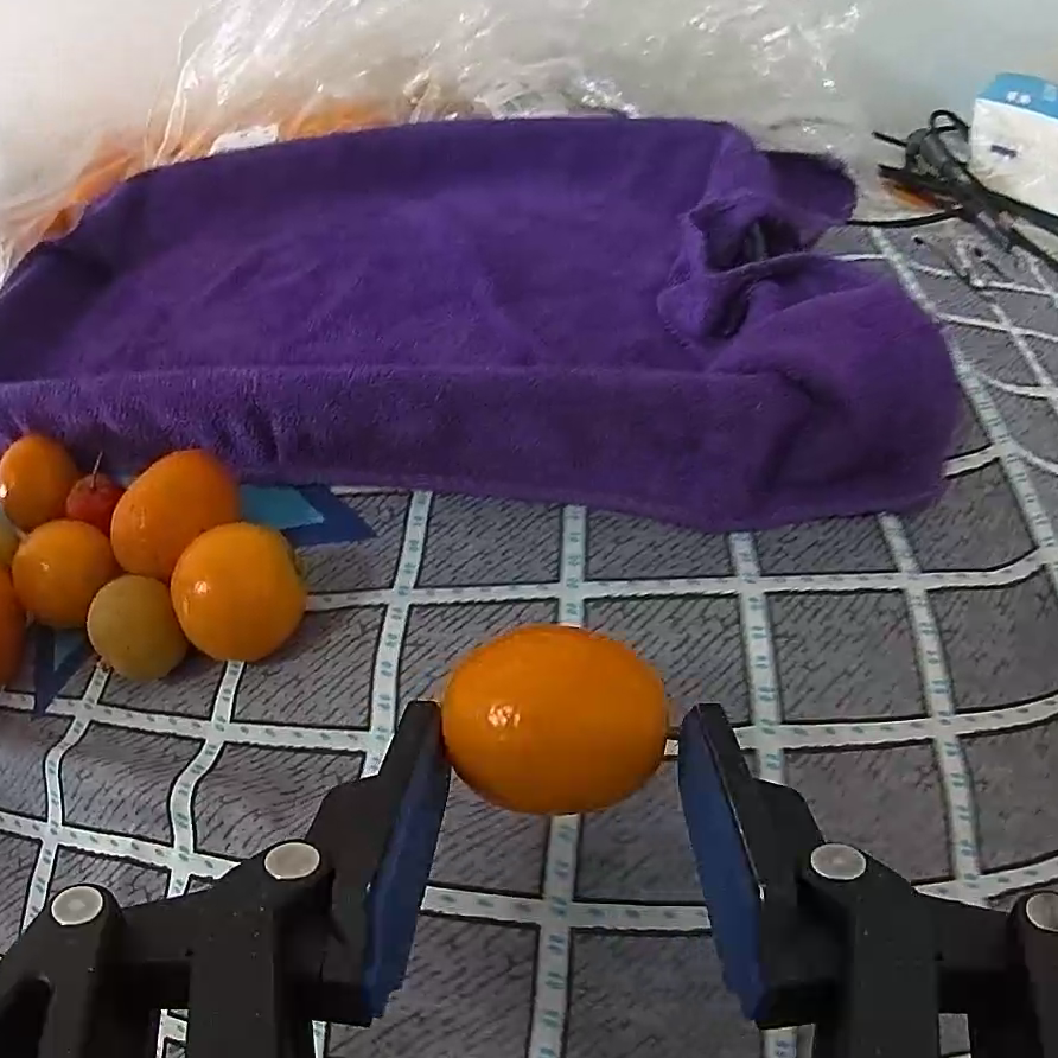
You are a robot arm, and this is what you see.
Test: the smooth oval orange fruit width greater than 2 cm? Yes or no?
Yes.

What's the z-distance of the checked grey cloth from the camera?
11.4 cm.

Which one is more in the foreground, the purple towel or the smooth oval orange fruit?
The smooth oval orange fruit.

